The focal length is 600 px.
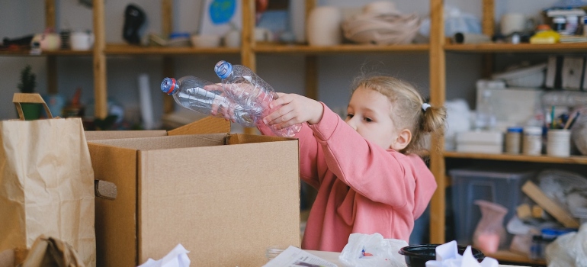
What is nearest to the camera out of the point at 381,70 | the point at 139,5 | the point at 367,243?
the point at 367,243

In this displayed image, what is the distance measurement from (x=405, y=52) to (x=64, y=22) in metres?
2.45

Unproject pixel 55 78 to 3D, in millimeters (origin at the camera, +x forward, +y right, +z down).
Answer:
(4098, -1630, -373)

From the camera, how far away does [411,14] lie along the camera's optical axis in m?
2.91

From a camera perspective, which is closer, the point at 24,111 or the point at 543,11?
the point at 24,111

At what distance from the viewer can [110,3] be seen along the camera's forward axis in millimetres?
3912

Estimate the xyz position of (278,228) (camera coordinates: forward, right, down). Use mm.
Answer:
(1009, -25, 160)

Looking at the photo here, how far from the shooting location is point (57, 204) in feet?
2.88

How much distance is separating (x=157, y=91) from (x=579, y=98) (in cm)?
245

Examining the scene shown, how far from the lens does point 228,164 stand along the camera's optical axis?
0.92 m

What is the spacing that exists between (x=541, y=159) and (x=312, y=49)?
1149mm

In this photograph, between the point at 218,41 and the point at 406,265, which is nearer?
the point at 406,265

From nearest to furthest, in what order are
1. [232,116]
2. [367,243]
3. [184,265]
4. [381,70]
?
[184,265], [367,243], [232,116], [381,70]

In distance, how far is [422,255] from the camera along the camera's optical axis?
0.86 meters

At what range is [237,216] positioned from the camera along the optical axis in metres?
0.94

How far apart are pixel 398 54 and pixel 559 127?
962 mm

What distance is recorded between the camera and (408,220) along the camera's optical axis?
4.78 feet

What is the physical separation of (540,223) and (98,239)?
211cm

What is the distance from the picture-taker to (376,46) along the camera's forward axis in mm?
2748

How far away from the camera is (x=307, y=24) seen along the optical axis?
9.84 feet

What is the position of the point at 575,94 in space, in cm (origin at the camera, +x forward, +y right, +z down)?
(254, 119, -17)

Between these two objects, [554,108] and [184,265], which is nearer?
[184,265]

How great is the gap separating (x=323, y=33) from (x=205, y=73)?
3.45 ft
